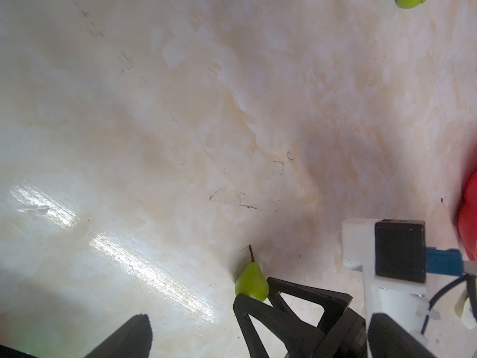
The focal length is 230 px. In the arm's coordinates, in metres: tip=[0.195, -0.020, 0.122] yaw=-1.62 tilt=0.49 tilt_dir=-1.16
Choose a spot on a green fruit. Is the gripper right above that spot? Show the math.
Green fruit: pixel (250, 282)
Spot straight below the gripper: (195, 228)
Error right in the image ≈ 0.043 m
Error up in the image ≈ -0.051 m
Image right, in the arm's axes = (cos(yaw), sin(yaw)) = (cos(-1.62), sin(-1.62)) = (-0.049, -0.999)
Image up, in the arm's axes = (-sin(yaw), cos(yaw)) = (0.999, -0.049)
Move = error right × image right + error up × image up = 0.043 × (-0.049, -0.999) + (-0.051) × (0.999, -0.049) = (-0.053, -0.040) m
Target = tip + move = (0.195, -0.020) + (-0.053, -0.040) = (0.142, -0.060) m
Distance to move = √((-0.053)² + (-0.040)²) = 0.066 m
Lined up (within 0.02 m)? 0.066 ≥ 0.02, so no
